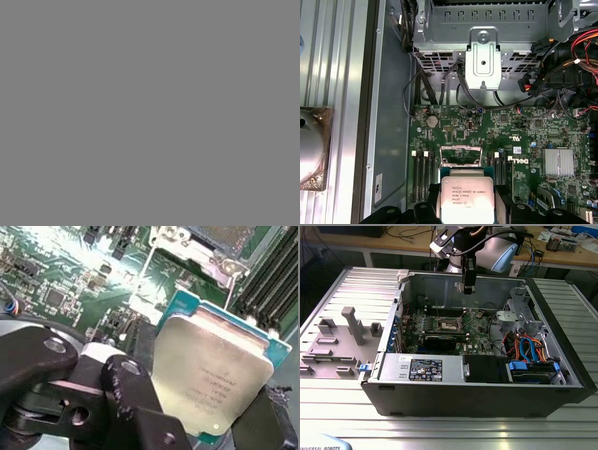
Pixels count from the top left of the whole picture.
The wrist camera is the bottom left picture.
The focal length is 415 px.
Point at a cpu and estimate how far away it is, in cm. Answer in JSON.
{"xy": [212, 384], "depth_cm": 14.8}
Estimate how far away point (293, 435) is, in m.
0.132
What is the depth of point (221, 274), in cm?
28.5
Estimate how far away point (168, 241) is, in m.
0.273
